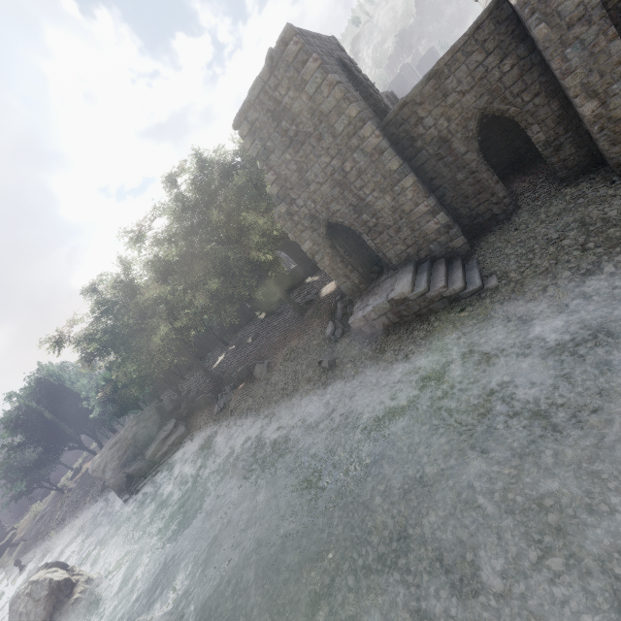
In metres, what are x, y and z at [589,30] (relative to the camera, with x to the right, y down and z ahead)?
(7.62, -7.65, 8.48)

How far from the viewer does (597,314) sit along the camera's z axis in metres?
8.20

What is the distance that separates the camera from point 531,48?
9.86 meters

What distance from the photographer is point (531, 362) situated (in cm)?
866

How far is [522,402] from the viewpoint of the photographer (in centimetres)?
812

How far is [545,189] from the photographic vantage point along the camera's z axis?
12133 mm

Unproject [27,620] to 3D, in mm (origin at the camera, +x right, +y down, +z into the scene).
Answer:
(-14917, 16349, 16375)

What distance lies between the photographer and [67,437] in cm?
3225

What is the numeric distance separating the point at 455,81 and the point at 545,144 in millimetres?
3938

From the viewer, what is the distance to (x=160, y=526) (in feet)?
61.6

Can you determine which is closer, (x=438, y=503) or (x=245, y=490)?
(x=438, y=503)

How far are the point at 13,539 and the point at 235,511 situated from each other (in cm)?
5079

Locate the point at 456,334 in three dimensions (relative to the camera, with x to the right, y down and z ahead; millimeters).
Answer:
(5236, 852, 11133)

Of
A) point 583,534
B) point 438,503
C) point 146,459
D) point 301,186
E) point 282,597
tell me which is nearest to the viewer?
point 583,534

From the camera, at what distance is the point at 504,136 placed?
13914 mm

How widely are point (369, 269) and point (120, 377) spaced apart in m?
18.9

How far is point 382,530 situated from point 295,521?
12.6 feet

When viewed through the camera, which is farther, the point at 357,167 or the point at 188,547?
the point at 188,547

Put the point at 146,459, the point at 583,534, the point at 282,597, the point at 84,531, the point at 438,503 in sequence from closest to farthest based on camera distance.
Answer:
1. the point at 583,534
2. the point at 438,503
3. the point at 282,597
4. the point at 146,459
5. the point at 84,531

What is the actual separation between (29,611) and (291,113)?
27979 millimetres

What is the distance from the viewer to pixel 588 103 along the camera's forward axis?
30.4ft

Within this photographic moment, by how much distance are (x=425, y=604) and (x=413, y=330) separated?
27.8 feet

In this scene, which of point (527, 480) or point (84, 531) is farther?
point (84, 531)
